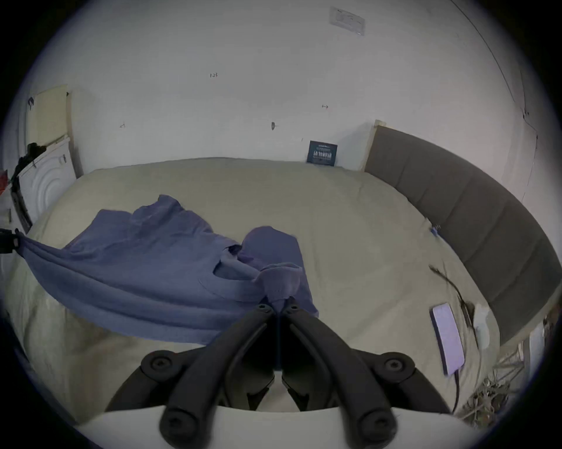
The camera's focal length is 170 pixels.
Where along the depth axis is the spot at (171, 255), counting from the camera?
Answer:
approximately 0.224 metres
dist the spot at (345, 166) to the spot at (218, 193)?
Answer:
approximately 0.847 metres
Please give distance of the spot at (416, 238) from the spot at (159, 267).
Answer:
approximately 0.613 metres
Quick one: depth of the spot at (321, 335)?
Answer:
approximately 0.064 metres
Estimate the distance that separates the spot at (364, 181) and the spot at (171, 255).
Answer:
approximately 0.789 metres
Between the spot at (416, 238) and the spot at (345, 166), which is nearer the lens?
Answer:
the spot at (416, 238)
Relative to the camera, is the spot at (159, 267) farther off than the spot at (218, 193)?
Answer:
nope
